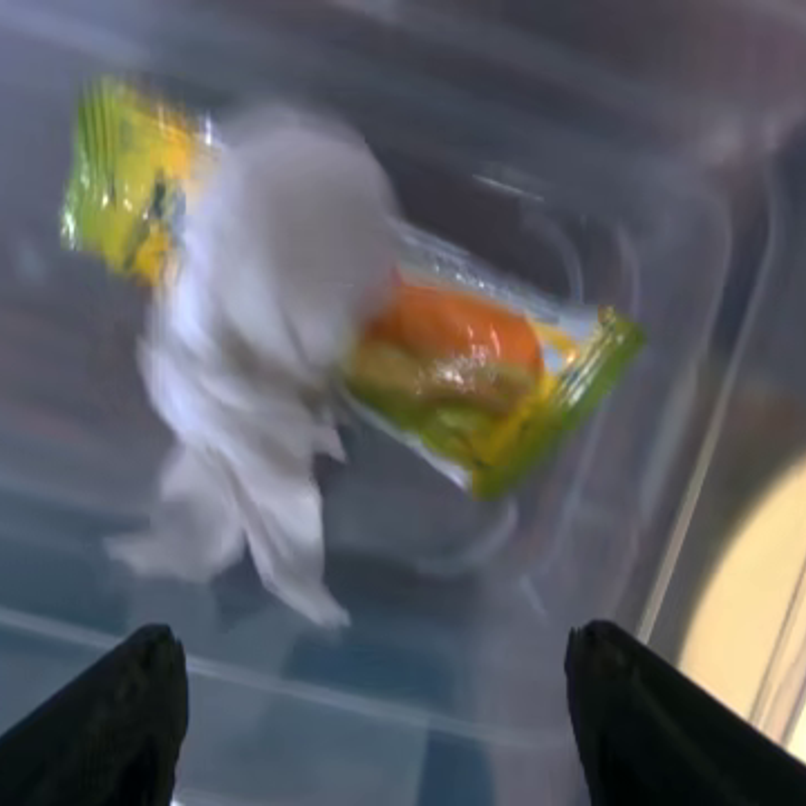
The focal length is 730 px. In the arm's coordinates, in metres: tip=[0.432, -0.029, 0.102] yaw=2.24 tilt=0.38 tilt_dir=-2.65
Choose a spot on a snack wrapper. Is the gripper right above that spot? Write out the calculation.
Snack wrapper: at (482, 368)
Spot straight below the gripper: (341, 498)
Error right in the picture ~ 0.031 m
Error up in the picture ~ 0.036 m
Picture right, in the arm's axes = (cos(yaw), sin(yaw)) = (cos(2.24), sin(2.24)) = (-0.620, 0.784)
Picture up, in the arm's axes = (-sin(yaw), cos(yaw)) = (-0.784, -0.620)
Move = error right * picture right + error up * picture up = 0.031 * (-0.620, 0.784) + 0.036 * (-0.784, -0.620) = (-0.047, 0.002) m
New position = tip + move = (0.432, -0.029) + (-0.047, 0.002) = (0.385, -0.027) m
Distance to move = sqrt((-0.047)**2 + 0.002**2) = 0.047 m
Lined up (within 0.02 m)? 0.047 >= 0.02, so no
